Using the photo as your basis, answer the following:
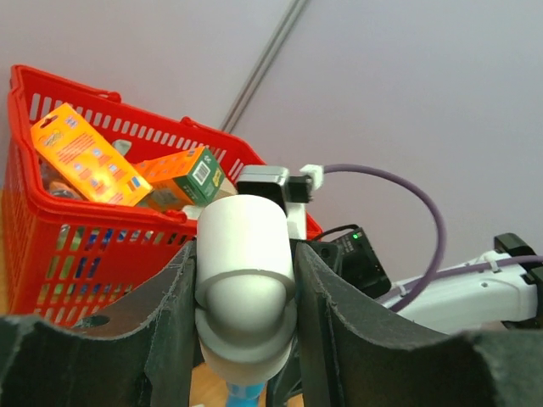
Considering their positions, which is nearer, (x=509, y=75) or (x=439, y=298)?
(x=439, y=298)

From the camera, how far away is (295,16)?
918mm

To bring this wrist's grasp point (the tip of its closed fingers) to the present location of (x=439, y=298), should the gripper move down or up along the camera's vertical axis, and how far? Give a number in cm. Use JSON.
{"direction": "down", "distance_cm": 7.8}

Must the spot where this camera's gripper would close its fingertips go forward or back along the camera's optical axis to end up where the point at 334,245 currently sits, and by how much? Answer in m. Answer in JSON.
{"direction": "forward", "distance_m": 0.125}

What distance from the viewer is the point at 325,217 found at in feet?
3.030

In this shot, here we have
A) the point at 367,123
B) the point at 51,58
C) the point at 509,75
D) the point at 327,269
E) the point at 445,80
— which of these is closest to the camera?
the point at 327,269

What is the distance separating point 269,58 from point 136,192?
24.67 inches

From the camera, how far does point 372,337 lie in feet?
0.214

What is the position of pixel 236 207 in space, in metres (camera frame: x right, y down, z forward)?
(-0.012, 0.001, 0.127)

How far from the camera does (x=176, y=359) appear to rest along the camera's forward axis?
3.27 inches

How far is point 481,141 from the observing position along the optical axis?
2.444ft

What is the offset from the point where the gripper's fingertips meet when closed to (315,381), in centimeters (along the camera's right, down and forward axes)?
(2.0, 2.5, -5.8)

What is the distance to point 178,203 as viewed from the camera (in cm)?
57.8

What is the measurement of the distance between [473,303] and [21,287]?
487 millimetres

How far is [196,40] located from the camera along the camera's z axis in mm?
778

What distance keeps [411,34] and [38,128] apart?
73.8cm

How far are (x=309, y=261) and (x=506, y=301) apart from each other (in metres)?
0.345

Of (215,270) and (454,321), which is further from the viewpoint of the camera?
(454,321)

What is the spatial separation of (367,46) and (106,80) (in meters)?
0.570

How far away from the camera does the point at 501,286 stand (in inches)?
14.61

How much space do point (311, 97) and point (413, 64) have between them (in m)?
0.240

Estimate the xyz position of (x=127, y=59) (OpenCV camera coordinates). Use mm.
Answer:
(-275, -275, 686)

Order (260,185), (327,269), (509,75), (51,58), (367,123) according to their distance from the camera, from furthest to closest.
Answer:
(367,123)
(509,75)
(51,58)
(260,185)
(327,269)

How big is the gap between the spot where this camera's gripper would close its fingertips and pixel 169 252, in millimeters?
339

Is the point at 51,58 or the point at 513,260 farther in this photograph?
the point at 51,58

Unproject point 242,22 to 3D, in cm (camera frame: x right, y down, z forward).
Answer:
(-6.8, -41.5, 83.8)

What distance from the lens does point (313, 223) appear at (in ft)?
2.086
